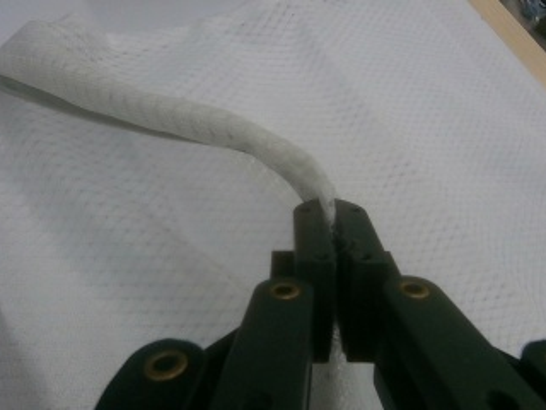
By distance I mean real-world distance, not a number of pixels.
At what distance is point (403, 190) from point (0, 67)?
0.728ft

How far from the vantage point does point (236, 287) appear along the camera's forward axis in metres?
0.183

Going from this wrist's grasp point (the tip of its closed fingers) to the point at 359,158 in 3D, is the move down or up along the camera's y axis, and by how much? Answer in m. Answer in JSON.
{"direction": "up", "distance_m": 0.037}

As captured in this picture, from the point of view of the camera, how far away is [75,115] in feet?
0.608

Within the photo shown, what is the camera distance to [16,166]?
0.184 m

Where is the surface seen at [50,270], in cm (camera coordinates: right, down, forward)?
(-10.0, 3.0, 17.2)

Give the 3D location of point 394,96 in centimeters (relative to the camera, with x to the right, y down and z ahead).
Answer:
(9.1, -8.1, 27.1)

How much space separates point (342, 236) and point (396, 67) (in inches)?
9.56

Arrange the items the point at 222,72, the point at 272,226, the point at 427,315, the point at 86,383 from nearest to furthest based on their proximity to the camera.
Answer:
1. the point at 427,315
2. the point at 86,383
3. the point at 272,226
4. the point at 222,72

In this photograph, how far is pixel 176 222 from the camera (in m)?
0.191

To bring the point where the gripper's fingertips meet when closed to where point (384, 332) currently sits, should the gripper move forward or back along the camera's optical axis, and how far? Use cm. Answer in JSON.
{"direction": "back", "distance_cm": 4.4}

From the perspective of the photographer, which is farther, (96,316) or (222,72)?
(222,72)

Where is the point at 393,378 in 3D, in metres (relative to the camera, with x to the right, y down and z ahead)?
(0.022, 0.031, 0.065)

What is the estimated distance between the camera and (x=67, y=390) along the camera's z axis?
0.154 meters

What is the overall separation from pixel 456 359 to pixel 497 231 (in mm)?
230

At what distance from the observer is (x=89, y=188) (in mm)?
184

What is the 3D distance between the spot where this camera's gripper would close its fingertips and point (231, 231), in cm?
9.2

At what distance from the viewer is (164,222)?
0.189 m

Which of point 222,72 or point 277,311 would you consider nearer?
point 277,311

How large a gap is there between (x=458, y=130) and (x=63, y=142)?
261 mm

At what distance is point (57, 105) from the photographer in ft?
0.595

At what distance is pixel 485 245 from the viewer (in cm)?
23.4

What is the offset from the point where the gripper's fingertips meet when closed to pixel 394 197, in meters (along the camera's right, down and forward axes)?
(0.062, -0.011, 0.118)

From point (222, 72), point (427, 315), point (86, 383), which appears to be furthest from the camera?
point (222, 72)

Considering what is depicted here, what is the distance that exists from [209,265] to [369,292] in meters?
0.121

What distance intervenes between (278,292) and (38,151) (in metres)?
0.166

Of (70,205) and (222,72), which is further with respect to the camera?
(222,72)
